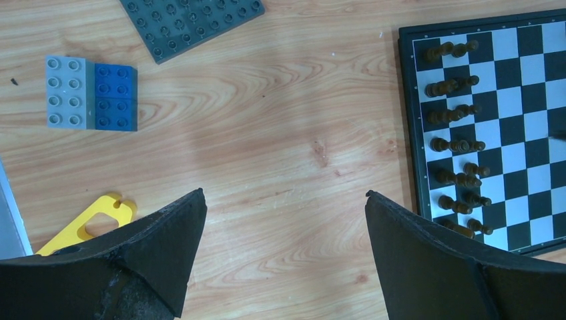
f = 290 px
Is the gap between the fingertips and the black-and-white checked board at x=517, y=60 smaller than 50cm? Write 1 for yes and 0 for no.
1

What's the depth of the grey-blue block at x=69, y=70 in this frame?
25cm

From the jaws, how far left or right is the grey-blue block at x=69, y=70?
left 19cm

